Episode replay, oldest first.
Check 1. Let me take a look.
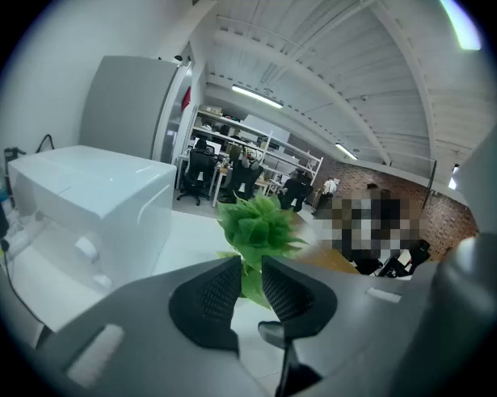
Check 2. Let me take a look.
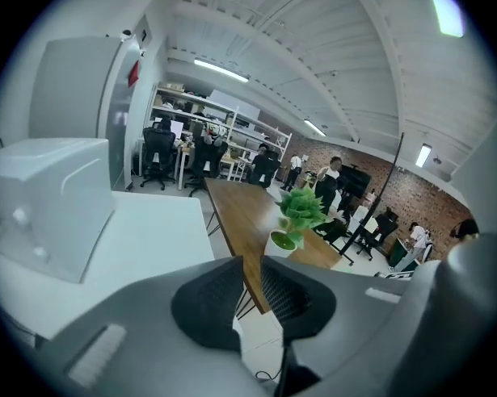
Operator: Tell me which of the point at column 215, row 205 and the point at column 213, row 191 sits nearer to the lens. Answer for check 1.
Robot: the point at column 215, row 205
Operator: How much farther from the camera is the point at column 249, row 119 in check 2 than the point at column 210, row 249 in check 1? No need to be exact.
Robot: 257 centimetres
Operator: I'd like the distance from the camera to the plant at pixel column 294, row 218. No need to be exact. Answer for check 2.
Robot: ~36 centimetres
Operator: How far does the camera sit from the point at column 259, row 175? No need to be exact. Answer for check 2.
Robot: ~247 centimetres
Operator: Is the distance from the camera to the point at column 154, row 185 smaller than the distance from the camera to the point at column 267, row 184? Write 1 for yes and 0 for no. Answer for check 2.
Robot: 1
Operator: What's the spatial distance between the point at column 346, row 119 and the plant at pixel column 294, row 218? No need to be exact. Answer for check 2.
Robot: ~412 centimetres
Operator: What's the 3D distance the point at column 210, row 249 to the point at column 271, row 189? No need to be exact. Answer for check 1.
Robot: ~303 centimetres
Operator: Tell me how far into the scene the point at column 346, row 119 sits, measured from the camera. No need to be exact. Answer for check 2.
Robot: ~252 centimetres
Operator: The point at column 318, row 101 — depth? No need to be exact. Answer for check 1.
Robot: ~209 centimetres
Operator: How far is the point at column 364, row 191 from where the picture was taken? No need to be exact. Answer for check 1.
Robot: ~341 centimetres
